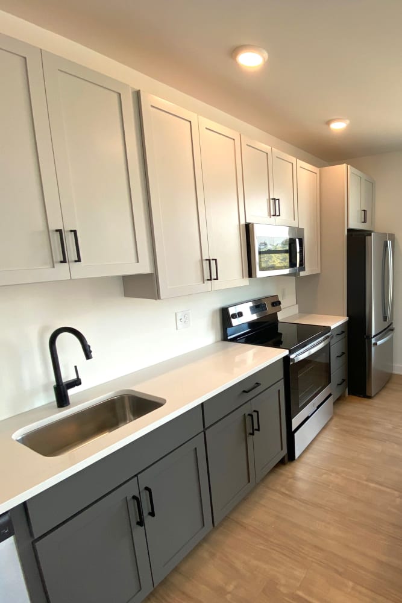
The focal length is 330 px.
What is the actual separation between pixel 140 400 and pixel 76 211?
944 mm

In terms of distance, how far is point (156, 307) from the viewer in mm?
2113

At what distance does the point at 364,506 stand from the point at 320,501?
26 cm

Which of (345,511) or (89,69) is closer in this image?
(89,69)

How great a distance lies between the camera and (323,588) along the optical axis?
1507 mm

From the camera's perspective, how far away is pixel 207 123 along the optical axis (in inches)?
77.5

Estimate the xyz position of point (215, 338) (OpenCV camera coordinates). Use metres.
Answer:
(0.11, 0.29, 2.57)

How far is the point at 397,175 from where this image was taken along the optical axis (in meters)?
3.67

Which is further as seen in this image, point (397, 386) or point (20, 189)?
point (397, 386)

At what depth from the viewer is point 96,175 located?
4.74 ft

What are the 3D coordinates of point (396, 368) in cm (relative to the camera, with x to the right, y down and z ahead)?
(236, 81, 396)

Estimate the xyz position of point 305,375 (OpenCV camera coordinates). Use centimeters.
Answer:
(80, 57, 251)

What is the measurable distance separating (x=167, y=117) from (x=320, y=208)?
209 cm

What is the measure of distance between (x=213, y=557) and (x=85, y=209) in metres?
1.83

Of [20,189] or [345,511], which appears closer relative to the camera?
[20,189]

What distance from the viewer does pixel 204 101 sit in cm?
229

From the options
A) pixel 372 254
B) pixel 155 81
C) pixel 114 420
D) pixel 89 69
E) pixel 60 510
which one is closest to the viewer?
pixel 60 510

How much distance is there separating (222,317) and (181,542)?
1.49 metres

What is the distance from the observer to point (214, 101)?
226 centimetres

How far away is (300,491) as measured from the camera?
2.11 meters

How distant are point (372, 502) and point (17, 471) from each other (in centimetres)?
200

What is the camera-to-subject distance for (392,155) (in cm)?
368

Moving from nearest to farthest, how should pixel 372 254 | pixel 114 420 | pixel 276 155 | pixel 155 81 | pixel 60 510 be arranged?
1. pixel 60 510
2. pixel 114 420
3. pixel 155 81
4. pixel 276 155
5. pixel 372 254
